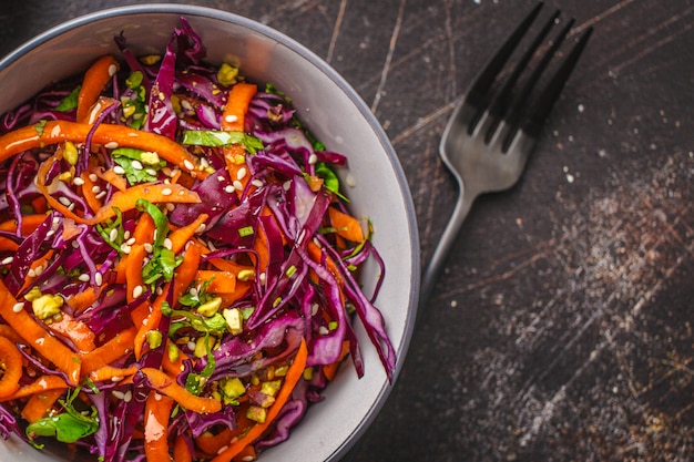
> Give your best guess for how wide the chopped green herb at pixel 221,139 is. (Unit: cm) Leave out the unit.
0.5
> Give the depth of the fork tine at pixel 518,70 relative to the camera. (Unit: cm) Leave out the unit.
42.6
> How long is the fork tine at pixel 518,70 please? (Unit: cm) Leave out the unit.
5.8
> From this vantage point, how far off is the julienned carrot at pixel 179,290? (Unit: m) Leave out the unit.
0.353
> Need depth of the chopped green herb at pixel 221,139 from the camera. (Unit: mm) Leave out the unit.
361
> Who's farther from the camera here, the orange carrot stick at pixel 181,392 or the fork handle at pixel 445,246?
fork handle
